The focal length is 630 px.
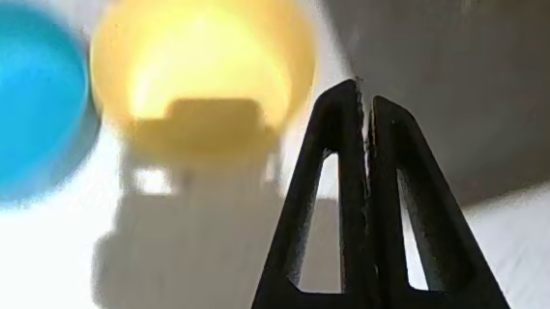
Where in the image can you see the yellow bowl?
(203, 52)

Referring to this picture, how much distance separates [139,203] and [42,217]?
2.13 inches

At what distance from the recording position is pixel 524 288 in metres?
0.348

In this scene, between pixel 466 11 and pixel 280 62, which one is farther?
pixel 466 11

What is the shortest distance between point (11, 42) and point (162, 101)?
0.094 m

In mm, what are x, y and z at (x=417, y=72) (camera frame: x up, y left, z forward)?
(86, -149, 650)

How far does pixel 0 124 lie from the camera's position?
369 mm

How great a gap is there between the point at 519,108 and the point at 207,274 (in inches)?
16.87

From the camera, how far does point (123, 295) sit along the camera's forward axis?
34.2cm

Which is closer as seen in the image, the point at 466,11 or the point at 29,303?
the point at 29,303

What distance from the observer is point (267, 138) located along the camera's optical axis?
1.187 feet

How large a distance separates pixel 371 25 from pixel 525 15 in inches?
6.85

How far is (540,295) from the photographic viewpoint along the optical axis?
347mm

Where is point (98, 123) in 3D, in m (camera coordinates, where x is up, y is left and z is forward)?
(0.018, 0.099, 0.354)

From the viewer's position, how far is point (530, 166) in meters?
0.620

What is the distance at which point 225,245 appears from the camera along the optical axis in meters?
0.352

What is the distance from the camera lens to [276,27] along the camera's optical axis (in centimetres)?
37.4
